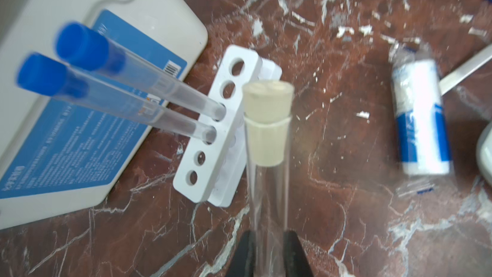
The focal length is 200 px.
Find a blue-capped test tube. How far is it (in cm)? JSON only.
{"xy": [84, 49], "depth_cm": 7.7}
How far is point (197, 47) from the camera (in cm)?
25.3
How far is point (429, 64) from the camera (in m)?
0.15
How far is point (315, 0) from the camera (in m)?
0.23
